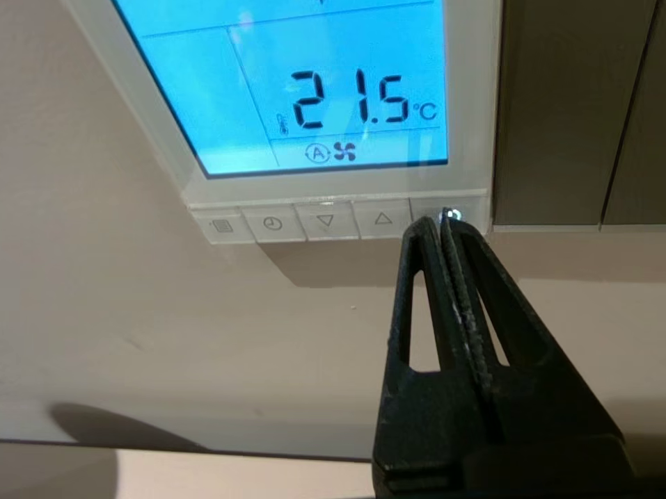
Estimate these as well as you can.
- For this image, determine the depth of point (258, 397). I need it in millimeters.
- Depth: 249 mm.
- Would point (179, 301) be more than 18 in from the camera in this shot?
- no
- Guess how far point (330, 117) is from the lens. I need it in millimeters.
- Its depth is about 101 mm.
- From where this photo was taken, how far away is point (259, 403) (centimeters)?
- It's about 25.5 cm away.
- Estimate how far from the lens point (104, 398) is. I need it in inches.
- Depth: 11.0 in.
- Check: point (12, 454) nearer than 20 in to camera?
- yes
